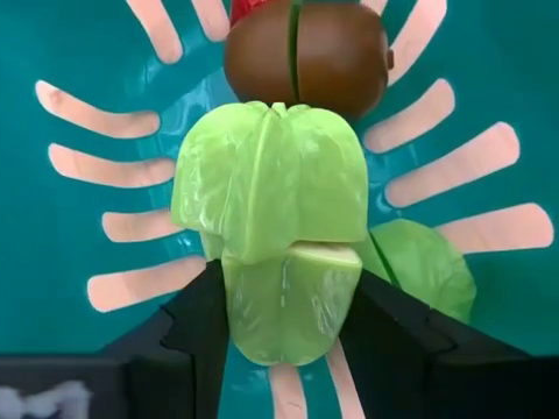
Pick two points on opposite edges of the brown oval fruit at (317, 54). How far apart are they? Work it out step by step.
Physical span ≈ 6.2 cm
Edge pixels: (226, 39), (391, 67)
Span in pixels = √((391 − 226)² + (67 − 39)²) = 167 px
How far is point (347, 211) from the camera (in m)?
0.083
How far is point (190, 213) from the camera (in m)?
0.089
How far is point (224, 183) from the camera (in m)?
0.085
